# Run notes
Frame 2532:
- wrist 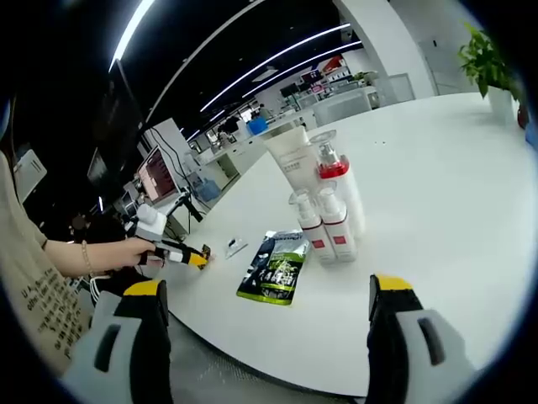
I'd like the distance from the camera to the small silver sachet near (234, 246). 41.8 centimetres
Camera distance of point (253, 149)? 279.8 centimetres
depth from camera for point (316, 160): 21.3 centimetres
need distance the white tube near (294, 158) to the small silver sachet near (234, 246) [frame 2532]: 27.8 centimetres
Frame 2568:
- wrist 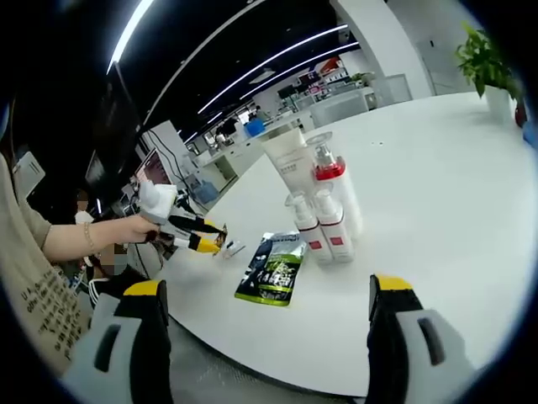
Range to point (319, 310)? 18.8 centimetres
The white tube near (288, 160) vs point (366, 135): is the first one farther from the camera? no
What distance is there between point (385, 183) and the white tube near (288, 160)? 23.3 centimetres
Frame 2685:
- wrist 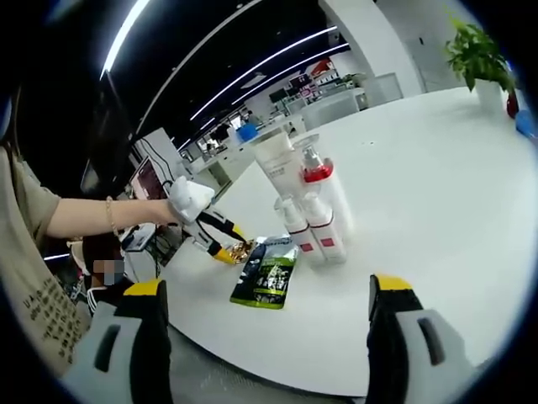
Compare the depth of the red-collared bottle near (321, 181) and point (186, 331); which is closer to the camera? the red-collared bottle near (321, 181)
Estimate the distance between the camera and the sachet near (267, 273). 28.4 centimetres
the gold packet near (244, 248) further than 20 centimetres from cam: yes
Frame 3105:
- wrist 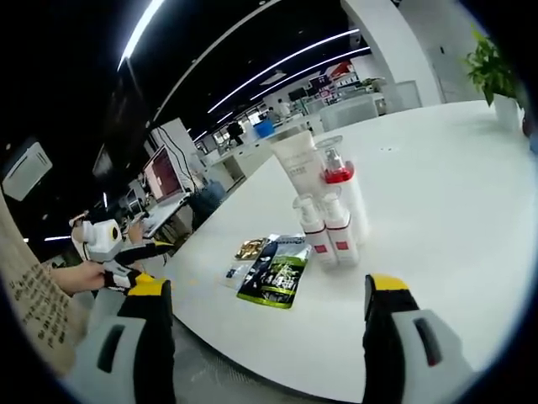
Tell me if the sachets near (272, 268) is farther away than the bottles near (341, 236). yes
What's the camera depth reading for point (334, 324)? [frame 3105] 16.2 centimetres
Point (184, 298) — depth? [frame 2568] 33.9 centimetres
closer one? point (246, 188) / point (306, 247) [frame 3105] point (306, 247)
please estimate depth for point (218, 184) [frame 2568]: 380.2 centimetres
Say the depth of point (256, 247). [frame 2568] 37.4 centimetres
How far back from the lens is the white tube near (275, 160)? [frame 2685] 23.0 centimetres
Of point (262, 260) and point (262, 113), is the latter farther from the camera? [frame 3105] yes
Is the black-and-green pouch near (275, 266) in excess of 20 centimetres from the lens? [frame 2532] yes
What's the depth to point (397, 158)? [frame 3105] 37.4 centimetres
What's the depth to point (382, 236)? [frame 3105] 23.1 centimetres
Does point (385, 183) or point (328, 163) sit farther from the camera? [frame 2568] point (385, 183)
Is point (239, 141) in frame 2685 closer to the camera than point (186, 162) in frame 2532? yes
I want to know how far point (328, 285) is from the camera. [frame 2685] 21.0 centimetres
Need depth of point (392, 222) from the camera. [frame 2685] 22.3 centimetres
